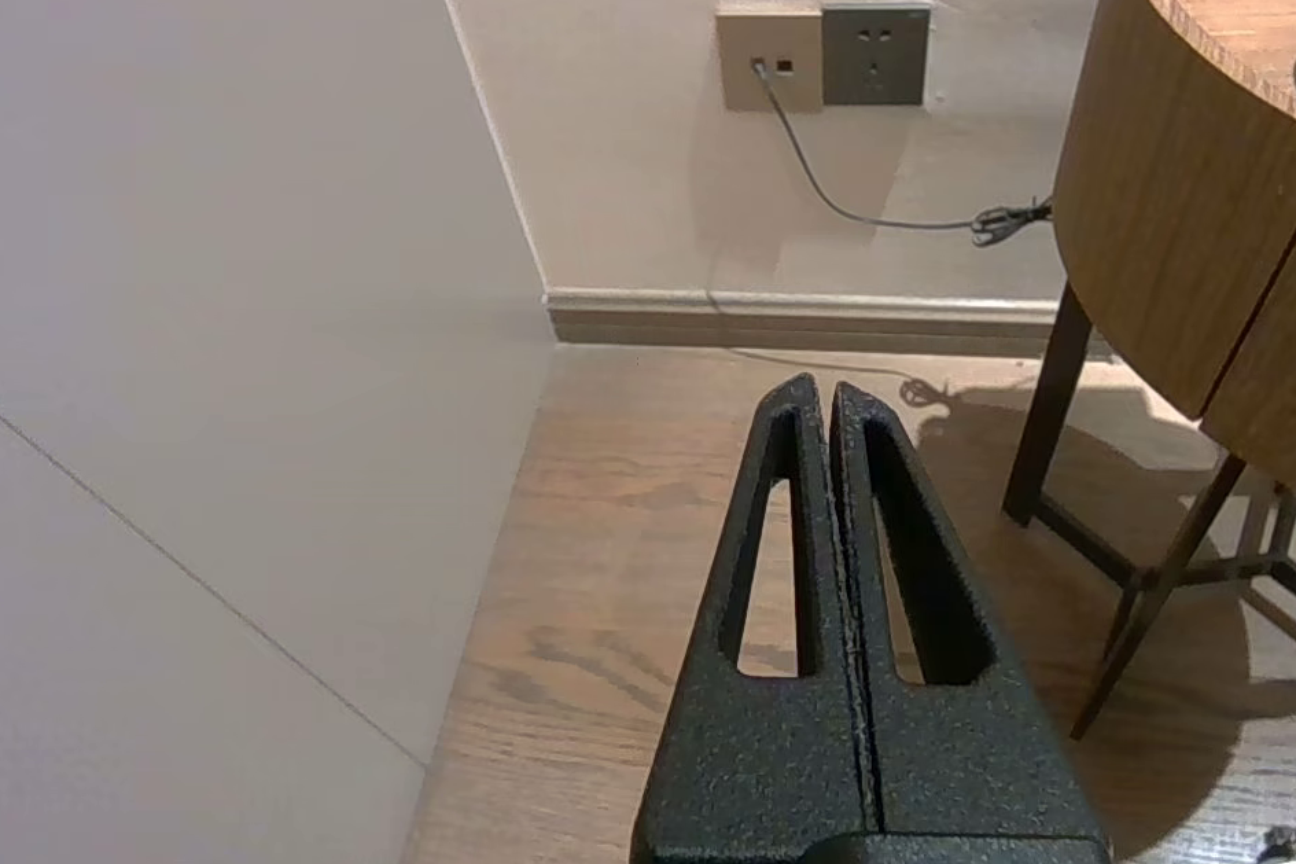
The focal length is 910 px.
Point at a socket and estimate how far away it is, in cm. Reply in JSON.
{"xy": [876, 32], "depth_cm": 71.0}
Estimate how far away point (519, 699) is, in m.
0.785
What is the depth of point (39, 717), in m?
0.395
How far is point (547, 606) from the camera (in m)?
0.840
